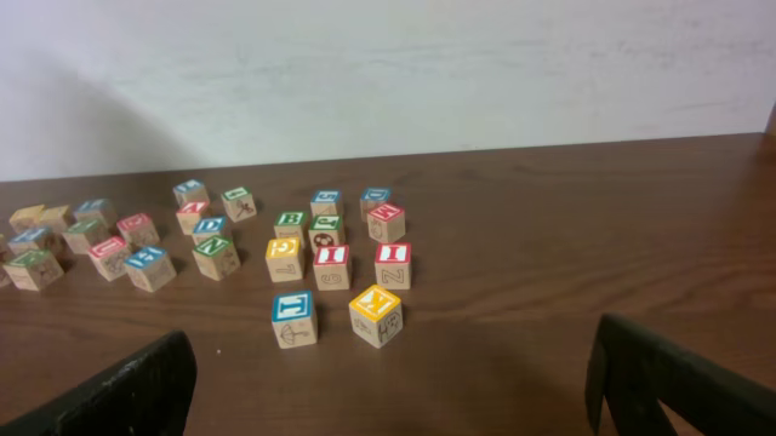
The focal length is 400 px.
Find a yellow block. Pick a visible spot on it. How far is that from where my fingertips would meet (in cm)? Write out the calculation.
Where the fingertips would meet: pixel (383, 360), depth ~ 9.5 cm
Yellow block: pixel (376, 302), depth ~ 30.4 cm
Ahead = object depth - fingertip depth = 30.4 - 9.5 = 20.9 cm
Right of the fingertips ~ -0.6 cm
Down from the fingertips ~ 3.2 cm
Straight-line distance = sqrt(ahead**2 + right**2 + down**2) = sqrt(20.9**2 + (-0.6)**2 + 3.2**2) = 21.2 cm
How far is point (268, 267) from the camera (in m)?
0.401
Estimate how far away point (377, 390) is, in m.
0.274
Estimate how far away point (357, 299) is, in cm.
30.9
